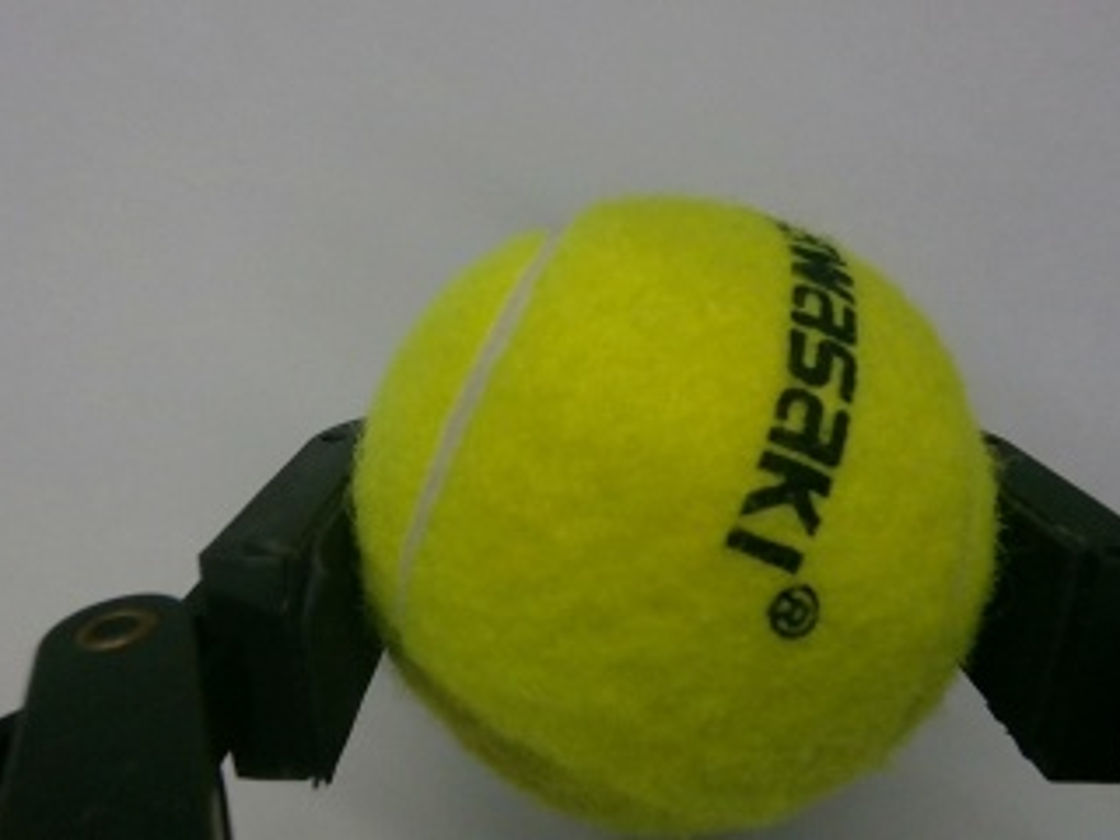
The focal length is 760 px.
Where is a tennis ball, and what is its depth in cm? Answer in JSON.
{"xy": [673, 488], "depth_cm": 6.0}
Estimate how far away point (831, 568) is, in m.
0.062
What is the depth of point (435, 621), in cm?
6.7
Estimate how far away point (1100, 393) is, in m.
0.153
